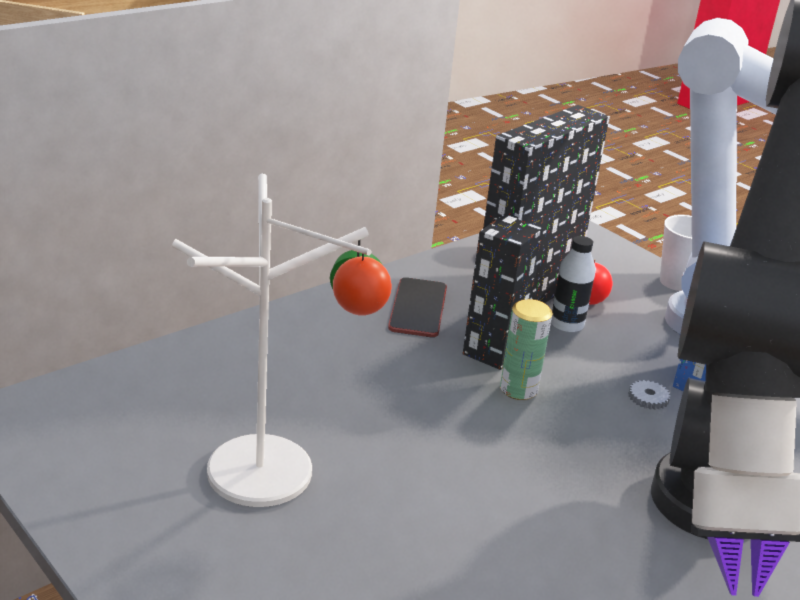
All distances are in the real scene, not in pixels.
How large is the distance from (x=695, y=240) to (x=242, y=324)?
683mm

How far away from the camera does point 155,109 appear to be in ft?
5.878

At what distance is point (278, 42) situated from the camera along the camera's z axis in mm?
1891

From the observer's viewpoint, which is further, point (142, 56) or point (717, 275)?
point (142, 56)

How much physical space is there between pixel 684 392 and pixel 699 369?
216 millimetres

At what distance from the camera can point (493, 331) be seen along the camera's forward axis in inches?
60.34

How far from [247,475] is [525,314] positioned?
0.417 meters

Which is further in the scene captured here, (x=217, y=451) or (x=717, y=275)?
(x=217, y=451)

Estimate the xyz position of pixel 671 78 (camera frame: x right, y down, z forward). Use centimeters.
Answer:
(126.7, -103.4, 509.9)

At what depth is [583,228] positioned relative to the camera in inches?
67.84

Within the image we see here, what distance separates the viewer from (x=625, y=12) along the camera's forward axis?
4.933m

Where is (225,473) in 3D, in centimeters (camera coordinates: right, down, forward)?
(-20.6, 20.5, 129.1)

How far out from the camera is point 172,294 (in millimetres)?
1989

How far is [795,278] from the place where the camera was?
90.8 cm

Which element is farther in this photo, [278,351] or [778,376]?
[278,351]

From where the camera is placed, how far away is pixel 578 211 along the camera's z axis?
1.687 m

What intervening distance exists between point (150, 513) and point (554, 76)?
395.0cm
